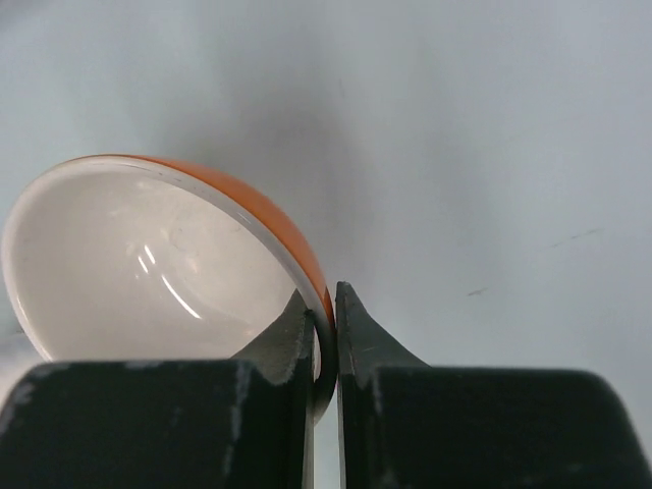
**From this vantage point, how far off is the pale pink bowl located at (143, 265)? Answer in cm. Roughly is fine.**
16 cm

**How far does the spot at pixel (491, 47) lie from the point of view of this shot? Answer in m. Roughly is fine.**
0.18 m

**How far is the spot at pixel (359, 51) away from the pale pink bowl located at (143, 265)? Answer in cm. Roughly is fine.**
14 cm

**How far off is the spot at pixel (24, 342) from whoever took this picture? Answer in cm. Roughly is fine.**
26 cm

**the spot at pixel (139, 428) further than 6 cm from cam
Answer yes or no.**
No

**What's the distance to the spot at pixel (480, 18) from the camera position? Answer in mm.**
182 mm

